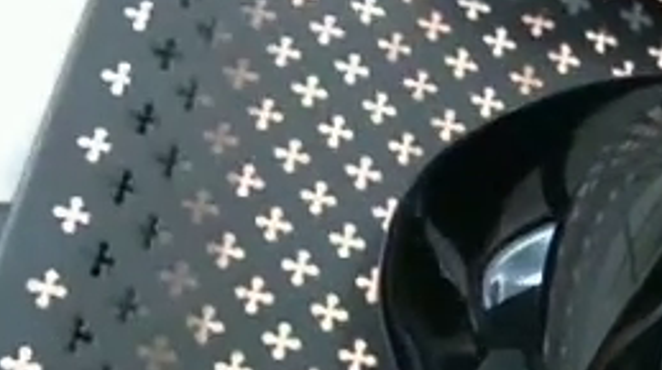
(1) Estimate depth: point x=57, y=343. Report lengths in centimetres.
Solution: about 17.1 centimetres
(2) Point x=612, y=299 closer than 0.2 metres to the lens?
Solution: yes
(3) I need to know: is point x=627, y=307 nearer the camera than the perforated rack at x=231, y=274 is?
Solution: yes
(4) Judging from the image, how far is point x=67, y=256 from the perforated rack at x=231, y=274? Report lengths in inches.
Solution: about 1.3 inches
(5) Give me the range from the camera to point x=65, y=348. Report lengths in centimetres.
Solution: about 17.1 centimetres
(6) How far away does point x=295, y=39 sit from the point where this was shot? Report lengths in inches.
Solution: about 7.7 inches
